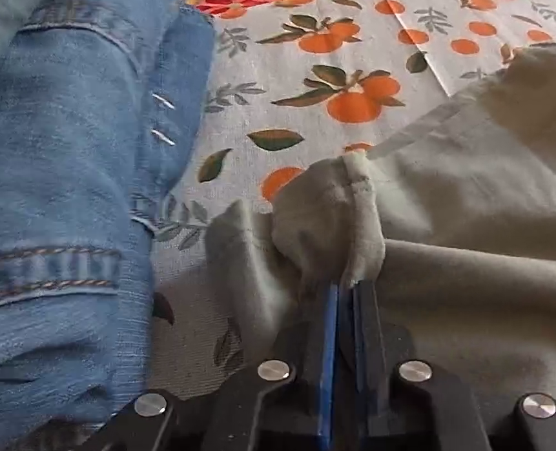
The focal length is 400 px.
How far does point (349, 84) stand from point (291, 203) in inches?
3.93

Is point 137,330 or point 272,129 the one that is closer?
point 137,330

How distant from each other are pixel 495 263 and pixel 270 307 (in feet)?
0.240

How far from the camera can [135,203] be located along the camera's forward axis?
12.8 centimetres

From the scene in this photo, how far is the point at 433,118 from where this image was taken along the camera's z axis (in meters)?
0.175

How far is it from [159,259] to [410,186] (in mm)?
105

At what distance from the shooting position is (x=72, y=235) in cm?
8.3

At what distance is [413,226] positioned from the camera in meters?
0.133

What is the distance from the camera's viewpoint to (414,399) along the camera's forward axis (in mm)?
71

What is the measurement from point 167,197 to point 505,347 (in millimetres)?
148

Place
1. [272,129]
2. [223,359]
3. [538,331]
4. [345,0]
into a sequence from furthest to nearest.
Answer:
1. [345,0]
2. [272,129]
3. [223,359]
4. [538,331]

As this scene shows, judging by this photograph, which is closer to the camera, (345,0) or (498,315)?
(498,315)

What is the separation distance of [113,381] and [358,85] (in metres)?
0.179

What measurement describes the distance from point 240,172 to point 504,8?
24.0cm

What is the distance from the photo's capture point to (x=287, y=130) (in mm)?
189

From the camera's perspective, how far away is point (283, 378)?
78mm

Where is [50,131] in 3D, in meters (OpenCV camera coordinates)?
(-0.057, -0.021, 0.085)

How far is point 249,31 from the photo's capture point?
249 mm

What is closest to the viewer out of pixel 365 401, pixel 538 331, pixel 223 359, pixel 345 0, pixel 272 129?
pixel 365 401

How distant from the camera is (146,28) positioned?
12.5cm

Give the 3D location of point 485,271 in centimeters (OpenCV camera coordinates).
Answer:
(6.3, 1.5, 11.0)

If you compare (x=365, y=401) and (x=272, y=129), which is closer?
(x=365, y=401)

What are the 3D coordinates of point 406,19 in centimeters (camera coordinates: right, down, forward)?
(8.4, -14.1, 23.5)
